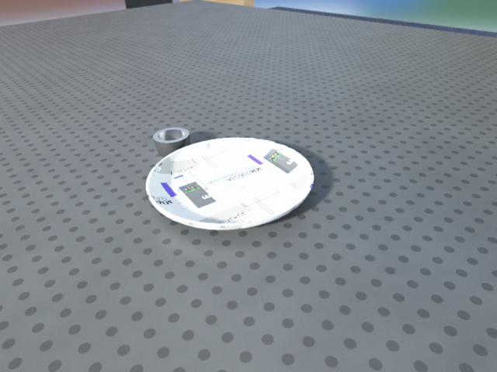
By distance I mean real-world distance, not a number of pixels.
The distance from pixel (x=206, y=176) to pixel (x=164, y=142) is 0.06m.
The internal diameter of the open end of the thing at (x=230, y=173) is 0.13m.
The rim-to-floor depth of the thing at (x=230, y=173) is 0.01m.
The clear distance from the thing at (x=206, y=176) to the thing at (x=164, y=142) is 0.01m.
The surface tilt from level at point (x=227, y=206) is 0°.
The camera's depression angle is 33°.
